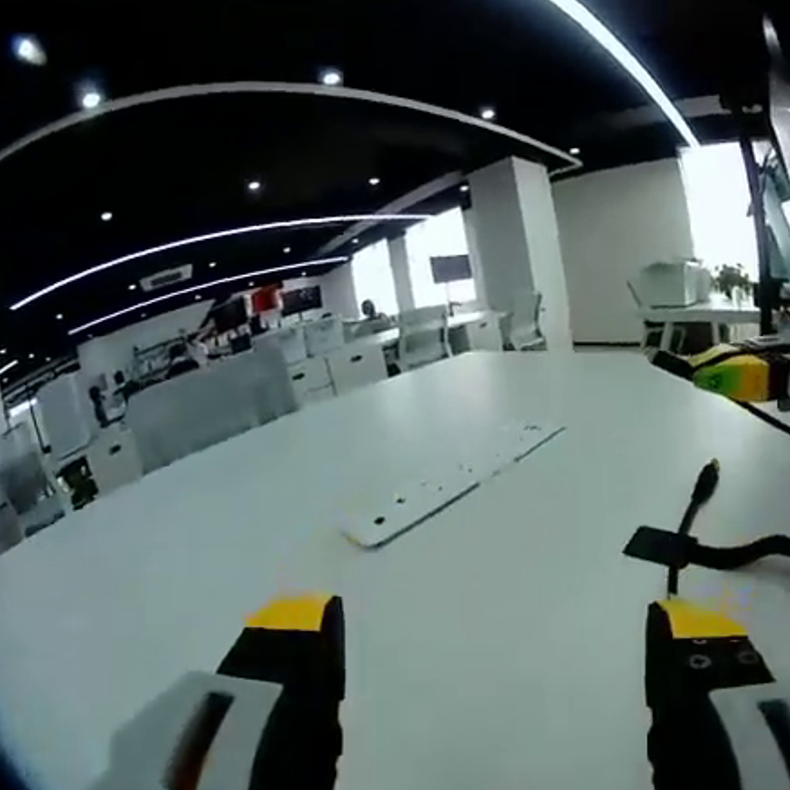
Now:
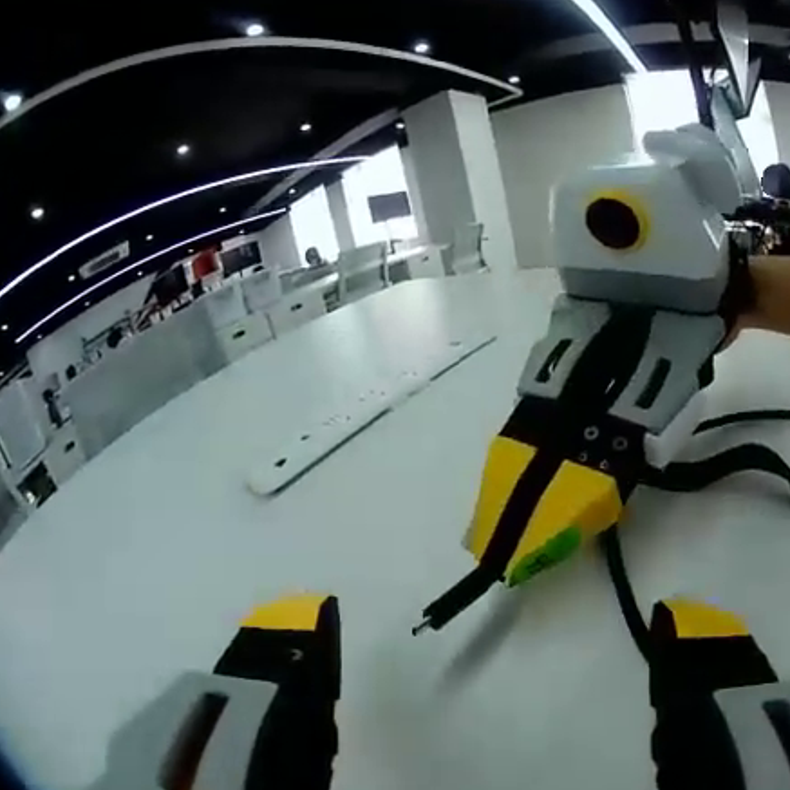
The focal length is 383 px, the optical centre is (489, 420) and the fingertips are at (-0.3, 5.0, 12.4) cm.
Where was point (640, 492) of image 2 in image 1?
[687, 573]
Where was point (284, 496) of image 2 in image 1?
[383, 552]
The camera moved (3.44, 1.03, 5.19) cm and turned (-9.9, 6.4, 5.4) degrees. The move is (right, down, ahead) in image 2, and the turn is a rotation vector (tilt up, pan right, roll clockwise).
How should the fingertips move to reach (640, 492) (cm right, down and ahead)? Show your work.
Match in image 1: (687, 573)
Lens distortion: too large to triangulate
Depth by eye ≈ 17.5 cm
Right of the camera ≈ 7.4 cm
Down from the camera ≈ 3.6 cm
From the fingertips = (right, down, depth) - fingertips = (7.4, 3.6, 17.5) - (-0.3, 5.0, 12.4) = (7.7, -1.4, 5.1) cm
If I closed now, would that point be between the fingertips? no
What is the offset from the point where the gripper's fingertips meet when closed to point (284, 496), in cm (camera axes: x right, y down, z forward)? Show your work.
Match in image 1: (383, 552)
Lens distortion: too large to triangulate
Depth by eye ≈ 22.8 cm
Right of the camera ≈ -13.8 cm
Down from the camera ≈ 5.1 cm
From the fingertips = (right, down, depth) - fingertips = (-13.8, 5.1, 22.8) - (-0.3, 5.0, 12.4) = (-13.5, 0.1, 10.4) cm
If I closed now, would that point be between the fingertips? no
